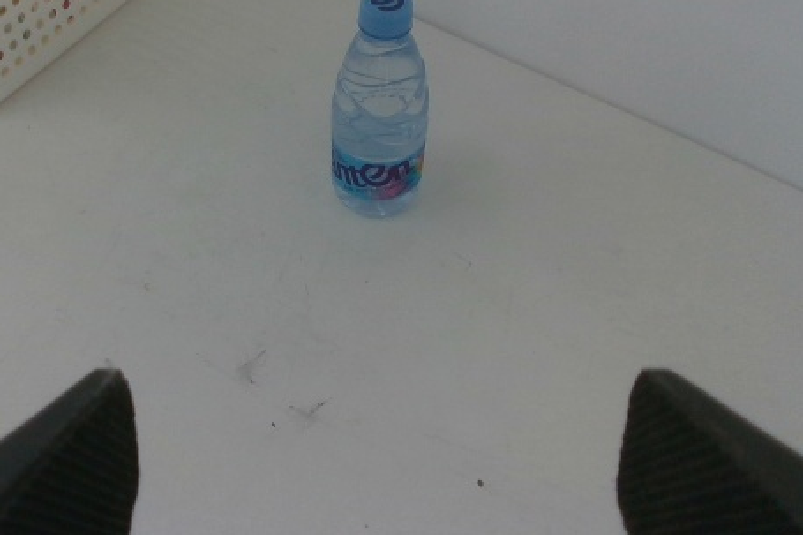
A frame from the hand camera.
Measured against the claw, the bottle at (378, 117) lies right.
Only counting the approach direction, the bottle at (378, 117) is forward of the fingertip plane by 0.387 meters.
